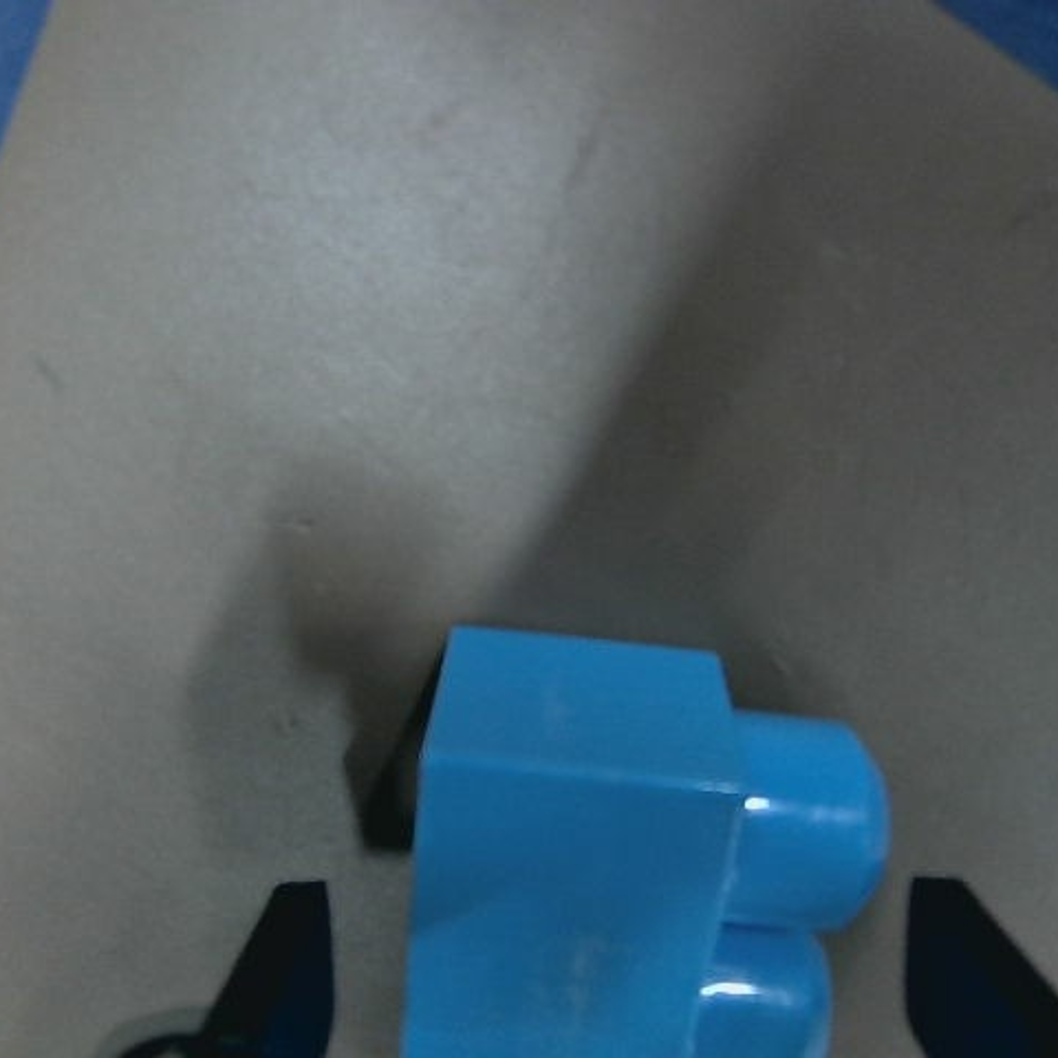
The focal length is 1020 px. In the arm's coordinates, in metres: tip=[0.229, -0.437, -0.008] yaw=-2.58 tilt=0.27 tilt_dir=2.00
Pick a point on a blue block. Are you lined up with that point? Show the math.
Blue block: at (631, 836)
Going straight down, the gripper lands at: (624, 891)
Offset right in the image ≈ 0.000 m
Offset up in the image ≈ 0.036 m
Image right, in the arm's axes = (cos(yaw), sin(yaw)) = (cos(-2.58), sin(-2.58)) = (-0.846, -0.533)
Image up, in the arm's axes = (-sin(yaw), cos(yaw)) = (0.533, -0.846)
Move = offset right × image right + offset up × image up = 0.000 × (-0.846, -0.533) + 0.036 × (0.533, -0.846) = (0.019, -0.030) m
Target = tip + move = (0.229, -0.437) + (0.019, -0.030) = (0.248, -0.467) m
Distance to move = √(0.019² + (-0.030)²) = 0.036 m
Lined up (within 0.02 m)? 0.036 ≥ 0.02, so no
